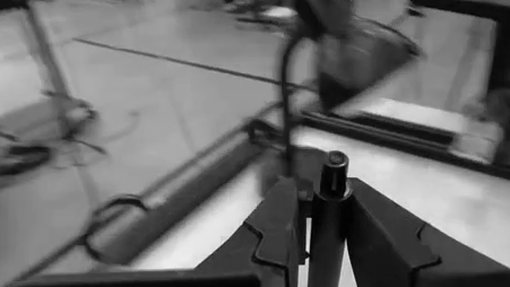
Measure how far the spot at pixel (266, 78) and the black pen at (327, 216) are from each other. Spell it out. Three hundred eighteen centimetres.
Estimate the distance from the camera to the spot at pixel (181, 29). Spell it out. Four hundred ninety-eight centimetres.
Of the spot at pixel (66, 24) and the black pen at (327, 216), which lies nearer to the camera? The black pen at (327, 216).
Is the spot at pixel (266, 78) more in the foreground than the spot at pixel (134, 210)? Nope.
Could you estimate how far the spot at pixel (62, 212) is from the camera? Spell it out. Two hundred two centimetres.
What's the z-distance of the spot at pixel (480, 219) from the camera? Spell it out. Forty-six centimetres.
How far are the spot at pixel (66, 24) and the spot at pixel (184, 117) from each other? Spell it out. Three hundred sixty-six centimetres.
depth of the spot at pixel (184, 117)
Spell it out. Two hundred seventy-seven centimetres.
